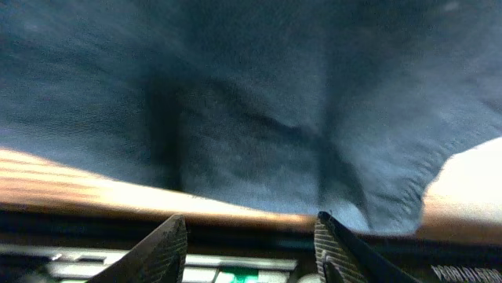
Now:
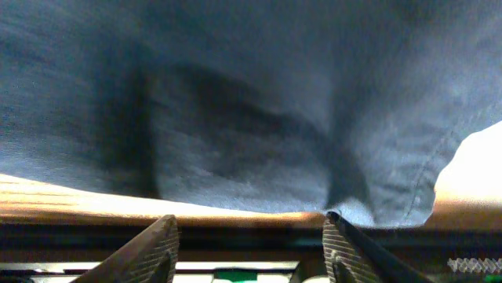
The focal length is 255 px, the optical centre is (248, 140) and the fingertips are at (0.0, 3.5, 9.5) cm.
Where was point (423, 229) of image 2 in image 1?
[413, 239]
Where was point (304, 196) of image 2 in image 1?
[309, 199]
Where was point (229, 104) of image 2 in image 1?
[251, 116]
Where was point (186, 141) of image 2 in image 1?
[213, 145]
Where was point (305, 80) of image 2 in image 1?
[315, 99]
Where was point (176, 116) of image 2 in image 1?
[207, 123]
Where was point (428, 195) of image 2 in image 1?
[417, 206]
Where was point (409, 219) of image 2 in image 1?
[399, 228]
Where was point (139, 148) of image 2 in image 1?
[172, 149]
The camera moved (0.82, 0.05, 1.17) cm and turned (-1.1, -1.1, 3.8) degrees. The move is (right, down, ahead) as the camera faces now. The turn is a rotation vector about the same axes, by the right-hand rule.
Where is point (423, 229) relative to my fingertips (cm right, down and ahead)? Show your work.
Same point in image 1: (413, 239)
Lens distortion: small
With the camera's turn undone = (413, 239) rotated by (1.1, 1.1, -3.8) degrees = (425, 223)
Shift in y = 223 - 229 = -6 px, too small to triangulate
Depth by eye ~ 14.6 cm
Right of the camera ~ 10.2 cm
Down from the camera ~ 5.2 cm
Offset = (right, down, depth) - fingertips = (10.2, 5.2, 14.6) - (0.0, 3.5, 9.5) = (10.2, 1.7, 5.1) cm
Would the fingertips close on that exact spot? no
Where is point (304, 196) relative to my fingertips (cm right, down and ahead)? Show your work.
Same point in image 1: (309, 199)
Lens distortion: small
With the camera's turn undone = (309, 199) rotated by (1.1, 1.1, -3.8) degrees = (318, 190)
Shift in x = 318 - 304 = 14 px
Pixels from centre = 318 - 248 = 70 px
Depth = (focal length * move right - pixels from centre * move ahead) / shift = (255 * 0.82 - 70 * 1.17) / 14 = (209.1 - 81.9) / 14 = 127.2 / 14 = 9.1 cm
Right of the camera = (x - centre x) * depth / focal length = (304 - 248) * 9.1 / 255 = 2.0 cm
Down from the camera = (y - centre y) * depth / focal length = (196 - 140) * 9.1 / 255 = 2.0 cm
Offset = (right, down, depth) - fingertips = (2.0, 2.0, 9.1) - (0.0, 3.5, 9.5) = (2.0, -1.5, -0.4) cm
Would the fingertips close on that exact spot? maybe
